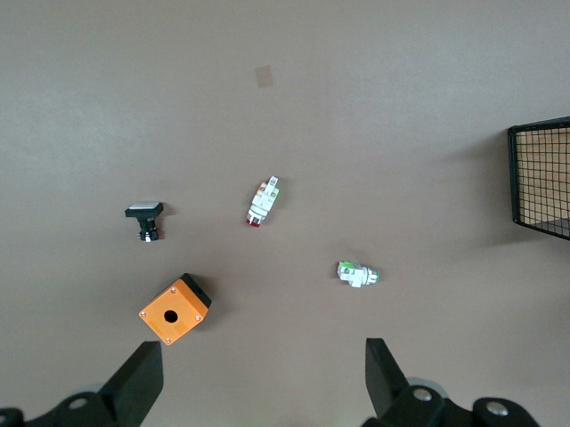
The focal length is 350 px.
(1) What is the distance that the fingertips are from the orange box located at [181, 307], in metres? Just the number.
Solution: 0.404
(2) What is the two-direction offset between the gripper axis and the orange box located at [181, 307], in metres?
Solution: left: 0.154; down: 0.108
